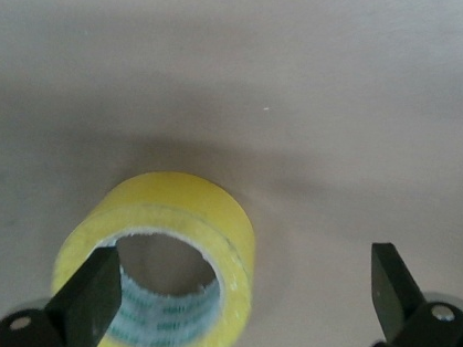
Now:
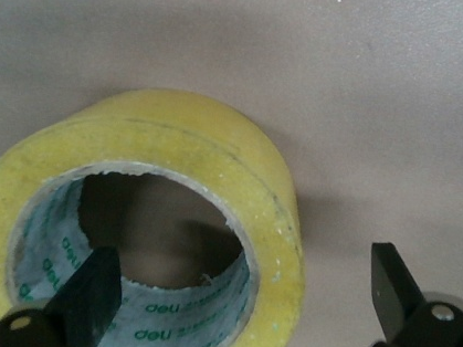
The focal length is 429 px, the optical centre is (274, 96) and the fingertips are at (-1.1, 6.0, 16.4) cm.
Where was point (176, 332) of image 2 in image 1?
[182, 323]
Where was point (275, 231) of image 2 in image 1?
[230, 259]
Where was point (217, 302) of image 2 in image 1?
[207, 303]
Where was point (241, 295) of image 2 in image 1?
[219, 298]
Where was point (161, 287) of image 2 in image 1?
[173, 295]
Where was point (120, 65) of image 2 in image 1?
[133, 159]
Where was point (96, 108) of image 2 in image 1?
[123, 196]
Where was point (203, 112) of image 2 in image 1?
[185, 191]
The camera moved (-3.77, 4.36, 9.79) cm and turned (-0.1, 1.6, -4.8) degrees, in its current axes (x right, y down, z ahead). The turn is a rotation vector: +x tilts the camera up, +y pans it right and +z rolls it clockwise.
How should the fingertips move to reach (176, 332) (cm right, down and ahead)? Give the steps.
Same point in image 1: (182, 323)
Lens distortion: small
Corrected for the turn = (182, 323) rotated by (0.1, -1.6, 4.8) degrees = (151, 315)
Parallax in x = 151 - 176 = -25 px
Pixels from centre = 151 - 274 = -123 px
Depth = (focal length · move right - pixels from centre · move ahead) / parallax = (429 · (-3.77) - (-123) · 9.79) / (-25) = (-1617.33 - (-1204.17)) / (-25) = -413.16 / (-25) = 16.5 cm
Right of the camera = (x - centre x) · depth / focal length = (176 - 274) · 16.5 / 429 = -3.8 cm
Down from the camera = (y - centre y) · depth / focal length = (332 - 96) · 16.5 / 429 = 9.1 cm
From the fingertips = (right, down, depth) - fingertips = (-3.8, 9.1, 16.5) - (-1.1, 6.0, 16.4) = (-2.7, 3.1, 0.1) cm
If I closed now, would that point be between the fingertips? no
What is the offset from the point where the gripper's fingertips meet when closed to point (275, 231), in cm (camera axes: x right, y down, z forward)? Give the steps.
Same point in image 1: (230, 259)
Lens distortion: small
Corrected for the turn = (230, 259) rotated by (0.1, -1.6, 4.8) degrees = (204, 254)
Parallax in x = 204 - 275 = -71 px
Pixels from centre = 204 - 274 = -70 px
Depth = (focal length · move right - pixels from centre · move ahead) / parallax = (429 · (-3.77) - (-70) · 9.79) / (-71) = (-1617.33 - (-685.3)) / (-71) = -932.03 / (-71) = 13.1 cm
Right of the camera = (x - centre x) · depth / focal length = (275 - 274) · 13.1 / 429 = 0.0 cm
Down from the camera = (y - centre y) · depth / focal length = (231 - 96) · 13.1 / 429 = 4.1 cm
From the fingertips = (right, down, depth) - fingertips = (0.0, 4.1, 13.1) - (-1.1, 6.0, 16.4) = (1.1, -1.9, -3.3) cm
If I closed now, would that point be between the fingertips? no
